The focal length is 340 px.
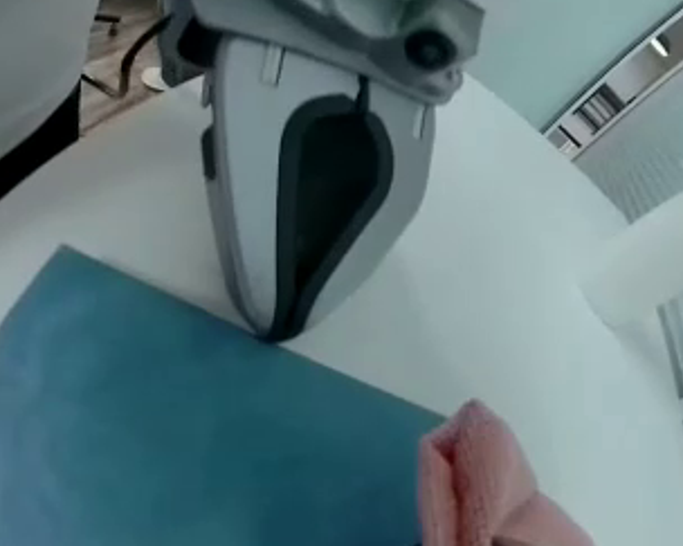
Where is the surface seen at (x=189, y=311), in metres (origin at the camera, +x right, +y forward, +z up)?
(-0.062, 0.144, -0.013)

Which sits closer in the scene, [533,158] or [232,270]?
[232,270]

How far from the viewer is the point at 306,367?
0.475 ft

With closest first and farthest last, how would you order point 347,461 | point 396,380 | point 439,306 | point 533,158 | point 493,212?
point 347,461 < point 396,380 < point 439,306 < point 493,212 < point 533,158

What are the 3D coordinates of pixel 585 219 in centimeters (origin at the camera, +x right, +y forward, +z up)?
(33.5, 41.1, 9.7)

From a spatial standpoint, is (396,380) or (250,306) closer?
(250,306)

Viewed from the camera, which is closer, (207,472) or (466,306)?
(207,472)

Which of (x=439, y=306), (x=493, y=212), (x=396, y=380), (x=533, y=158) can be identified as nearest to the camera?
(x=396, y=380)

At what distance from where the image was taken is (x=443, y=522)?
77 mm

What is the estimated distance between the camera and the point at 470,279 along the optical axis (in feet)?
0.740

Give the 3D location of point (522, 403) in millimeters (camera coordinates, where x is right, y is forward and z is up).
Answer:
(107, 174, -77)

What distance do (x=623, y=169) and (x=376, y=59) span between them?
0.991m

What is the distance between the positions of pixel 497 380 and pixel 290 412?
123mm

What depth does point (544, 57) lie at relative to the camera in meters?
1.510

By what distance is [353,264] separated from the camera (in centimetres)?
14.0

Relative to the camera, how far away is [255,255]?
4.81 inches

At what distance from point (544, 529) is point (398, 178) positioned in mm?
144

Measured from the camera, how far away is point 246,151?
0.364 feet

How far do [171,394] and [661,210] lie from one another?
1.300 feet

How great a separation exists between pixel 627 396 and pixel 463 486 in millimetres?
261

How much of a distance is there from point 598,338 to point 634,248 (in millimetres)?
99

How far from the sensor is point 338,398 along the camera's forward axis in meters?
0.139

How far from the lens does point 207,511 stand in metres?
0.099
